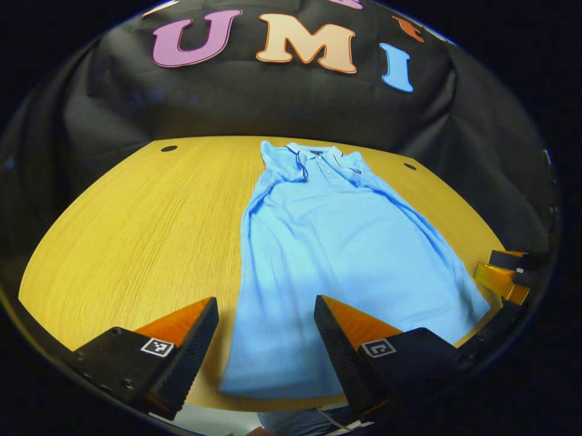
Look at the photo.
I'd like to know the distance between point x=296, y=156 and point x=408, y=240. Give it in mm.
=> 321 mm.
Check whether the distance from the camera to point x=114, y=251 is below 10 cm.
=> No.
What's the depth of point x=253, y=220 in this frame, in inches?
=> 10.2 in.
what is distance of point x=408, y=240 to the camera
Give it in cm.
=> 25.9 cm.
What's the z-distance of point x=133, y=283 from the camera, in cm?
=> 15.0 cm.
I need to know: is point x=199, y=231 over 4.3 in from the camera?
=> Yes.
